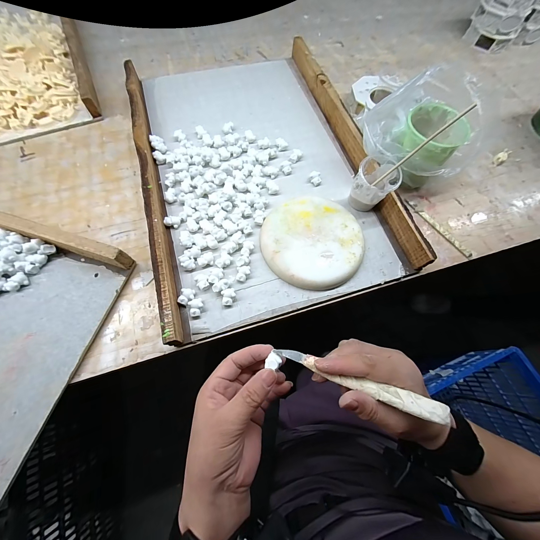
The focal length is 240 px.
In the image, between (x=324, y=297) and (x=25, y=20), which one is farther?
(x=25, y=20)

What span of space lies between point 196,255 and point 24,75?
561 millimetres

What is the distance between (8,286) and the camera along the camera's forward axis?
0.33 m

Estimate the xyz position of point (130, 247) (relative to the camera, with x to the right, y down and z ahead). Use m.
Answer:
(-0.226, -0.036, 0.382)

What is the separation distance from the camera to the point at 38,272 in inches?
13.78

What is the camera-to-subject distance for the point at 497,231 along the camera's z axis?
43.1 cm

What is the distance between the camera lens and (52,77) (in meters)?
0.49

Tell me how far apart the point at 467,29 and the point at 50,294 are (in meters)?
1.14

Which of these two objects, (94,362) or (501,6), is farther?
(501,6)

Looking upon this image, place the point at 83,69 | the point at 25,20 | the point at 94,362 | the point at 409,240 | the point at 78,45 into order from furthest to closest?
the point at 25,20, the point at 78,45, the point at 83,69, the point at 409,240, the point at 94,362

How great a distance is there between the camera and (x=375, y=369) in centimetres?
20.5

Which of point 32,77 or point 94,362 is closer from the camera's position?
point 94,362

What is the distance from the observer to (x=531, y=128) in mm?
534

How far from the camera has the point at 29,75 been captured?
0.49 m

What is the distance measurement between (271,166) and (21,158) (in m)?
0.47

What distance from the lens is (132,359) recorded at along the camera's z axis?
31.9 centimetres

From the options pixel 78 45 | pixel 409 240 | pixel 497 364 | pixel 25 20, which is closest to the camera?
pixel 409 240

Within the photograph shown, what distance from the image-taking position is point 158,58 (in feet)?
1.89

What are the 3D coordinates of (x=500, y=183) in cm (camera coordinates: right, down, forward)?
(45.7, -17.1, 46.9)

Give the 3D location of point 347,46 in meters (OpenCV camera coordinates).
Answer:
(0.206, -0.593, 0.628)

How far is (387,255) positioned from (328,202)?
13.2 cm

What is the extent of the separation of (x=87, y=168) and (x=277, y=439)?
0.59 meters

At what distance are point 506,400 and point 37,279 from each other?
134.3 cm
